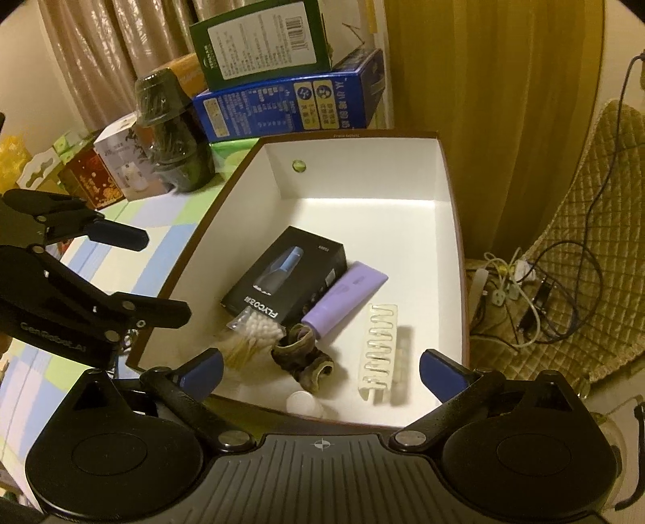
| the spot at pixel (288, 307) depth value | 29.3 centimetres |
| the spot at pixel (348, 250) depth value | 38.4 centimetres |
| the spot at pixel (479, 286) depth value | 62.8 centimetres |
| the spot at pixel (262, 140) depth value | 38.8 centimetres |
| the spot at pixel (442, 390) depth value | 10.4 centimetres |
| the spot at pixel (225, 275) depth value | 33.4 centimetres |
